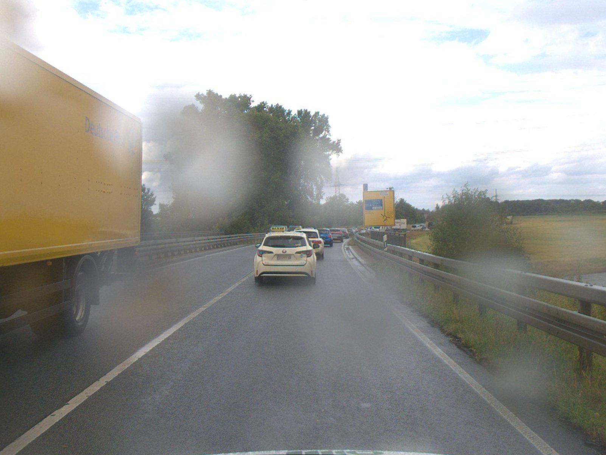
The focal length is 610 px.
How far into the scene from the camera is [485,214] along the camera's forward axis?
20.5m

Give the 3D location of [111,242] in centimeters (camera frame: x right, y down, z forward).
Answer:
(-301, 23, 959)

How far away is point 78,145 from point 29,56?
5.54 ft

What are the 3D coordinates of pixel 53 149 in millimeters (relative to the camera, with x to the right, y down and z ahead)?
(-2978, -888, 7304)

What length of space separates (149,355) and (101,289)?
2.79m

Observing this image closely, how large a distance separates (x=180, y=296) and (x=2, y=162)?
8310mm

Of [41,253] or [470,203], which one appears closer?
[41,253]

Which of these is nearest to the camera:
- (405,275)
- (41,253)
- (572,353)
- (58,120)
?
(572,353)

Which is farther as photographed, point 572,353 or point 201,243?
point 201,243

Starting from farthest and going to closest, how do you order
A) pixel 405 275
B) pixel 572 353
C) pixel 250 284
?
pixel 405 275 > pixel 250 284 > pixel 572 353

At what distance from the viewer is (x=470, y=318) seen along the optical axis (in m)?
10.3

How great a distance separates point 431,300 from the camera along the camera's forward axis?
1251 centimetres

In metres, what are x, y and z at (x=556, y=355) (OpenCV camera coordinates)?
(2.89, 1.39, 6.98)

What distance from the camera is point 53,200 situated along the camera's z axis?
7.36m

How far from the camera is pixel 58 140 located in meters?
7.54

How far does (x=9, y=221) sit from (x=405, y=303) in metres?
8.87

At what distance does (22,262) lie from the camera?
659 cm

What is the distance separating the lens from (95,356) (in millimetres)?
7328

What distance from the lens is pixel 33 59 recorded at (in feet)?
22.1

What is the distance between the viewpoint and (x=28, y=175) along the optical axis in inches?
263

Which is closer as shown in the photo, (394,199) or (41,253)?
(41,253)

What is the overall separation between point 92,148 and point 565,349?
6.77 m

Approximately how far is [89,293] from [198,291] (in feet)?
21.7
